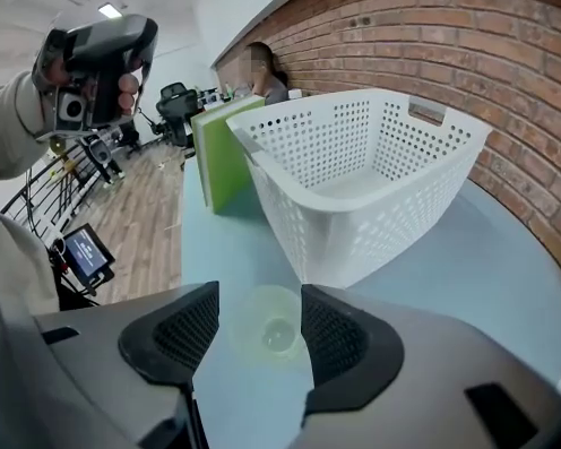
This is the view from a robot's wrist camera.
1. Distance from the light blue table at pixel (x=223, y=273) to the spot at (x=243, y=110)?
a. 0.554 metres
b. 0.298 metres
b
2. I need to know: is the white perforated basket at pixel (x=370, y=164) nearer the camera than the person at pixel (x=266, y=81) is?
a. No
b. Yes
b
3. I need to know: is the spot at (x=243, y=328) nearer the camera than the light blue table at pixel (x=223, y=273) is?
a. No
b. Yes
b
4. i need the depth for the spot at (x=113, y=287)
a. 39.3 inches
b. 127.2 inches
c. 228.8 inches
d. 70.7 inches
a
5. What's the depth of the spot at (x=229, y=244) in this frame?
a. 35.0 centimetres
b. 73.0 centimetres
a
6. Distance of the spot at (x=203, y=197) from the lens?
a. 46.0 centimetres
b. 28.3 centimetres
a
